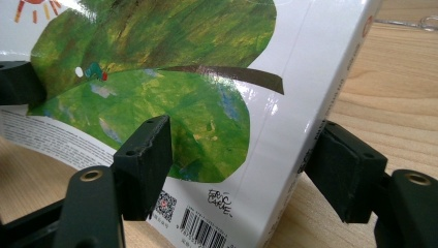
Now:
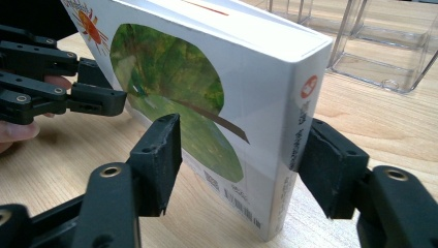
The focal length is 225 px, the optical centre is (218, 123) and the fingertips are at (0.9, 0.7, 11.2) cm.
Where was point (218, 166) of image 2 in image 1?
[198, 162]
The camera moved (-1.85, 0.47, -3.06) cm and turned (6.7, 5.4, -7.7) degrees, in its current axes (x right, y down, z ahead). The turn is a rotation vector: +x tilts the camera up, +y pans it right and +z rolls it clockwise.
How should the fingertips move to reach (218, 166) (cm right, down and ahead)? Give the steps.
In image 1: (198, 162)
Lens distortion: small
Corrected for the turn = (198, 162) rotated by (-6.7, -5.4, 7.7) degrees = (168, 186)
Shift in x = 168 − 218 = -50 px
Pixels from centre = 168 − 218 = -50 px
Depth = (focal length × move right − pixels from centre × move ahead) ÷ shift = (225 × (-1.85) − (-50) × (-3.06)) ÷ (-50) = (-416.25 − 153) ÷ (-50) = -569.25 ÷ (-50) = 11.4 cm
Right of the camera = (x − centre x) × depth ÷ focal length = (218 − 218) × 11.4 ÷ 225 = 0.0 cm
Down from the camera = (y − centre y) × depth ÷ focal length = (166 − 123) × 11.4 ÷ 225 = 2.2 cm
Offset = (right, down, depth) − fingertips = (0.0, 2.2, 11.4) − (0.9, 0.7, 11.2) = (-0.9, 1.5, 0.2) cm
Between the fingers? maybe
